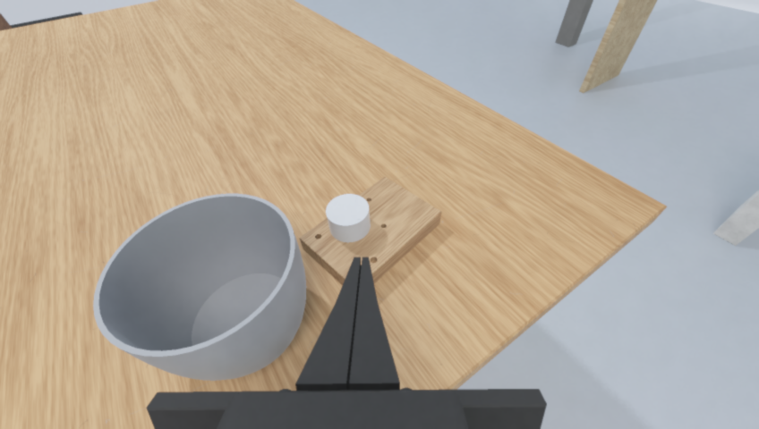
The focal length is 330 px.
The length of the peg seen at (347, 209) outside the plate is 25 mm.
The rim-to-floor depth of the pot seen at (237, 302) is 91 mm.
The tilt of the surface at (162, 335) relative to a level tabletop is 78 degrees.
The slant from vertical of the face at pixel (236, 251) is 13 degrees.
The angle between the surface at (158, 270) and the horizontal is 85 degrees.
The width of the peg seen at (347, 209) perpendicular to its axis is 41 mm.
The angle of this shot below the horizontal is 48 degrees.
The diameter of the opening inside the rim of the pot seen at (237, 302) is 119 mm.
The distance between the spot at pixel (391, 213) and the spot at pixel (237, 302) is 168 mm.
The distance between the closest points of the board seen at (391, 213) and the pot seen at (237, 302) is 24 mm.
